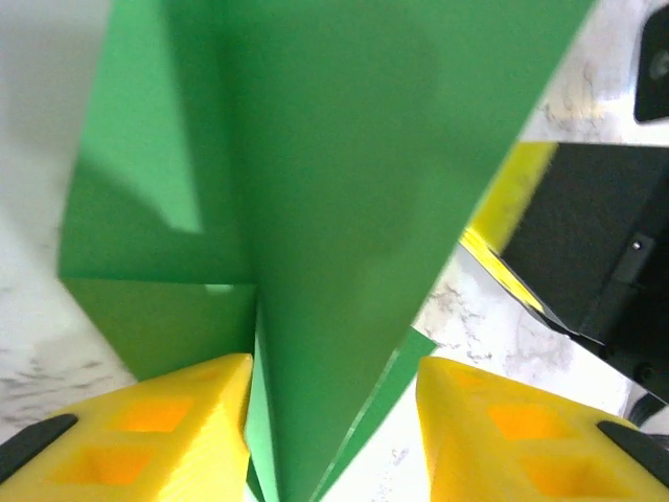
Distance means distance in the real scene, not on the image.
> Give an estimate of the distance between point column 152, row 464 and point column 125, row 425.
About 0.018 m.
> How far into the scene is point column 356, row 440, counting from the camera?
Estimated at 0.159 m.
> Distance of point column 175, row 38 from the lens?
0.083 m, roughly.
